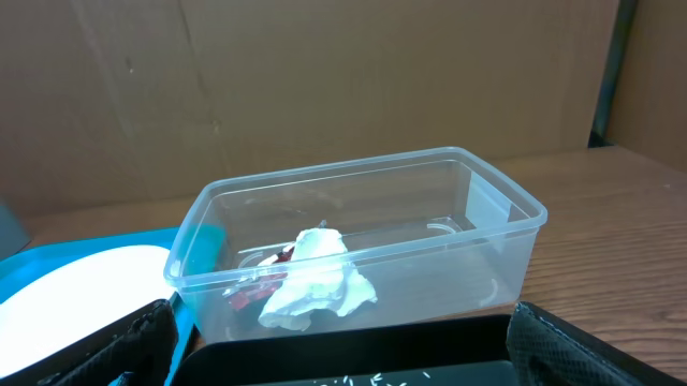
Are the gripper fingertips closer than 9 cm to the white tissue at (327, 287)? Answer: No
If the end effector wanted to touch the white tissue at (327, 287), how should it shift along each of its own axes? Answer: Left 1.1 cm, down 12.0 cm, forward 15.6 cm
